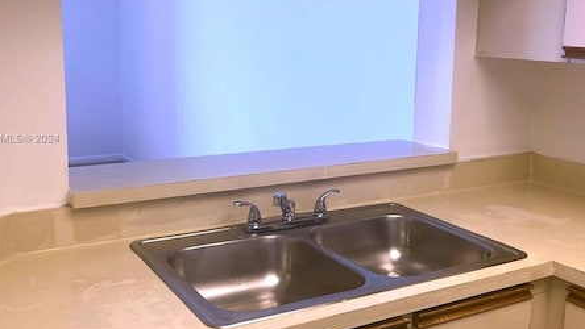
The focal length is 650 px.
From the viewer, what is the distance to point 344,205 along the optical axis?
193 cm

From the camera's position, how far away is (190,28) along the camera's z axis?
4264 mm

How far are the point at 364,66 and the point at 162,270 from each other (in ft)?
4.74

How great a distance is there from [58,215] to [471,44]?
4.41ft

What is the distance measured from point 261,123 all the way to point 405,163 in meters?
1.59

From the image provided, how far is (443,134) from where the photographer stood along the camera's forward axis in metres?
2.13

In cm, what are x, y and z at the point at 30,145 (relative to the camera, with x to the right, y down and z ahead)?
(-60, -4, 151)

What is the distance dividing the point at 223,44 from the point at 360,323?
111 inches

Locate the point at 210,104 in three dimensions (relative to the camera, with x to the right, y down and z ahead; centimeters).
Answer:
(-51, -37, 403)

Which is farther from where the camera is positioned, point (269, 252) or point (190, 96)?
point (190, 96)

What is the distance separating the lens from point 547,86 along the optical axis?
2225mm

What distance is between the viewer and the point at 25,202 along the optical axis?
152cm

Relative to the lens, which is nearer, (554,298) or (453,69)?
(554,298)

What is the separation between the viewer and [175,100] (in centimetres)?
454

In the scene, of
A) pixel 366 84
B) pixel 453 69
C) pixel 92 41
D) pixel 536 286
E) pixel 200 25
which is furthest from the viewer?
pixel 92 41

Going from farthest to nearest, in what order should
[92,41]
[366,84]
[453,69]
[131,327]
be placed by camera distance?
[92,41]
[366,84]
[453,69]
[131,327]

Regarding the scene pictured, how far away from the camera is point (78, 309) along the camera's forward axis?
4.09 feet

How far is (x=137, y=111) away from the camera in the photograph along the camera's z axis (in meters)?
5.46

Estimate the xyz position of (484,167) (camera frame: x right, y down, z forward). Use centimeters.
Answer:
(65, 1, 220)

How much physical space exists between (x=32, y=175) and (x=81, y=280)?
0.99 feet

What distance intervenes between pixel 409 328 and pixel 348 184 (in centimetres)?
63

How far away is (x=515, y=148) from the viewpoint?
2.28 m

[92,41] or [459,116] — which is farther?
[92,41]
